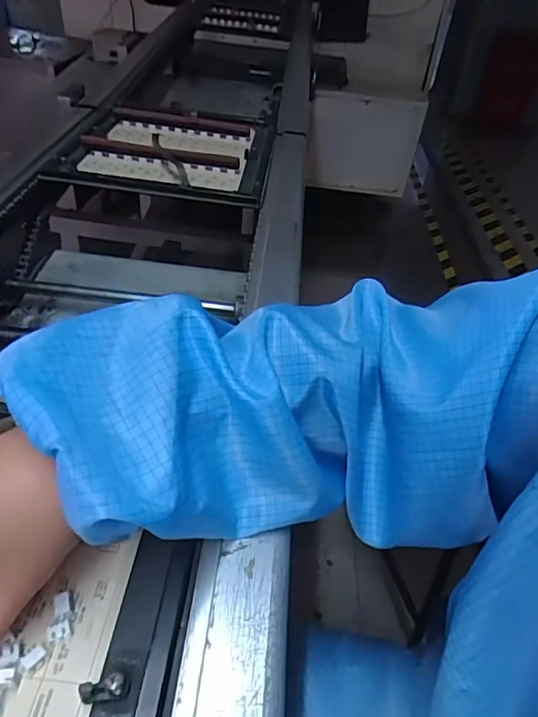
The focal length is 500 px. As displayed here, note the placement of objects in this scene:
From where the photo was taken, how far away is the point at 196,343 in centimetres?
26.0

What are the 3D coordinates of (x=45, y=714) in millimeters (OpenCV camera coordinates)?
(-98, 156, 221)

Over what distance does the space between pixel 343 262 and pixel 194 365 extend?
1.81 metres

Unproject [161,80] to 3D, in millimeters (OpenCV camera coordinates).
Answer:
(-249, -647, 1172)

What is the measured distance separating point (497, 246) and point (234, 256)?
1.35 metres

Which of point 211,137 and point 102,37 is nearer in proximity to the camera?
point 211,137

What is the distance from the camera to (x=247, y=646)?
240 millimetres

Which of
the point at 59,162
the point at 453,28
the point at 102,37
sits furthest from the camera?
the point at 453,28

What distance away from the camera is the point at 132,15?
5.198ft

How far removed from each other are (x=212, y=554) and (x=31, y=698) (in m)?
0.10

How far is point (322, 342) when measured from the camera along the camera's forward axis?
11.47 inches

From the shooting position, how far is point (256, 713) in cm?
22.0

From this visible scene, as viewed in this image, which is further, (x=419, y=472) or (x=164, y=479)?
(x=419, y=472)

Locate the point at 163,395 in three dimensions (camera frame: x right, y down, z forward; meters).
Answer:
(-0.048, 0.017, 0.231)

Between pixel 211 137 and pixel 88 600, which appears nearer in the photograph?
pixel 88 600

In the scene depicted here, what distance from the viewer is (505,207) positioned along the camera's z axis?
2164 mm

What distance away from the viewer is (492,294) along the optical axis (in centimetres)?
29.0

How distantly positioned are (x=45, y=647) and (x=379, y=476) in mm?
208

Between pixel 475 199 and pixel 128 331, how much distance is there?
2292mm

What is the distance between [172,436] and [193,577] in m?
0.09

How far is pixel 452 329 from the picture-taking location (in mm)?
300

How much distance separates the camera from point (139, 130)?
740 millimetres

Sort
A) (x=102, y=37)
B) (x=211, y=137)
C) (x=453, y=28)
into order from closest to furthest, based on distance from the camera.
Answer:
(x=211, y=137)
(x=102, y=37)
(x=453, y=28)
